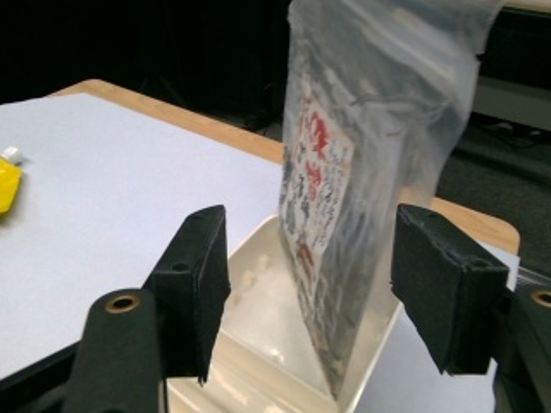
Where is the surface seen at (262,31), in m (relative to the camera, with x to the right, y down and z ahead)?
(-0.053, -0.731, 1.561)

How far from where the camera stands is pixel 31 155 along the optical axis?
51.7 cm

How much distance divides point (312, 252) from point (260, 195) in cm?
24.8

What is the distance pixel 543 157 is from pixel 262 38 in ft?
4.677

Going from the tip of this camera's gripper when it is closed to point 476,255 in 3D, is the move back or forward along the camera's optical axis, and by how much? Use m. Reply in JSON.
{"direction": "back", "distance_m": 0.039}

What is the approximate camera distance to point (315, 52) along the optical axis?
0.198 m

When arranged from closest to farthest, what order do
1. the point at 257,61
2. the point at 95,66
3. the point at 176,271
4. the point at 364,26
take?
the point at 176,271 < the point at 364,26 < the point at 95,66 < the point at 257,61

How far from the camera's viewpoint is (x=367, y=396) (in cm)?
29.0

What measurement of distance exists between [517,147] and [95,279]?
2034 mm

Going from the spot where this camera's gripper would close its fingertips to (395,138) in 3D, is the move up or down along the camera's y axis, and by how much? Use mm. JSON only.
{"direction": "up", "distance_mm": 32}

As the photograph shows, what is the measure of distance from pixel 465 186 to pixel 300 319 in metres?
1.486

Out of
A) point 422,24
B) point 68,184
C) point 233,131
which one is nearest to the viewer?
point 422,24

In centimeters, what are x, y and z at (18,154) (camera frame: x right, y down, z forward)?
(-33.9, -6.9, 49.2)

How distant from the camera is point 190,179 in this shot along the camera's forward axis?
1.593 ft

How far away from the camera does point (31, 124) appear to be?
0.576 m

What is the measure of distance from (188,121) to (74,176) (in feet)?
0.670

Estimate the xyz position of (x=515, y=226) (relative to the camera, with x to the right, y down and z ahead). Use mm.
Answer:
(912, 75, 1406)

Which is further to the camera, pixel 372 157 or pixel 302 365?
pixel 302 365

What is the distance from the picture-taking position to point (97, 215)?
16.93 inches

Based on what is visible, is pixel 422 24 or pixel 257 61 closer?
pixel 422 24

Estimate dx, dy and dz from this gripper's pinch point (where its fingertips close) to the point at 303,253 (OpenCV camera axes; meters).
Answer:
(0.009, 0.024, 0.132)

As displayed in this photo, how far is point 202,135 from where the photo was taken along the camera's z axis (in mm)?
588

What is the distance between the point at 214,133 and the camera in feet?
1.929

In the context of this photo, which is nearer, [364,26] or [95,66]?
[364,26]

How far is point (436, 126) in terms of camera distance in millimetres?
130

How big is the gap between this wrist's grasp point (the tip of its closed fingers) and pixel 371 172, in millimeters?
59
